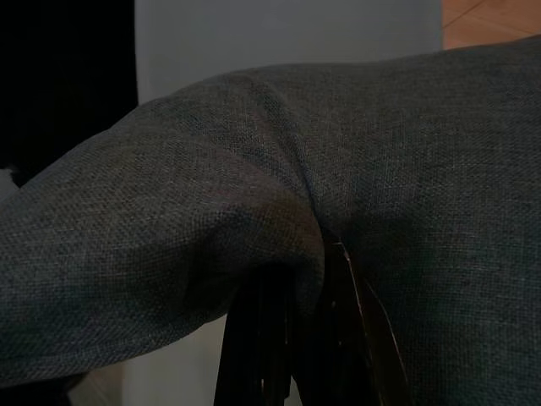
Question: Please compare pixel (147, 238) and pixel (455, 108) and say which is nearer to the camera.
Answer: Pixel (147, 238)

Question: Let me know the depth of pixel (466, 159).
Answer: Approx. 97 mm

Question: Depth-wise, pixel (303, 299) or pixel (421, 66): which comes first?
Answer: Pixel (303, 299)

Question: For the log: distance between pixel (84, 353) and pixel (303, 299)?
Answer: Approx. 45 mm

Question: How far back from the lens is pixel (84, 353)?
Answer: Approx. 66 mm

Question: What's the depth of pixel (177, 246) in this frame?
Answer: Approx. 63 mm

